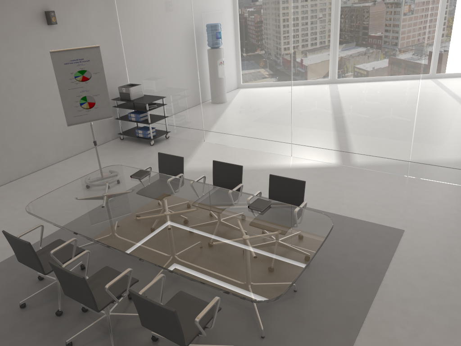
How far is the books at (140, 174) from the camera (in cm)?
476.4
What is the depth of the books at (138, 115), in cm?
793.5
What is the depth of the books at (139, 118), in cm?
796.4
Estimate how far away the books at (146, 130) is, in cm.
798.0
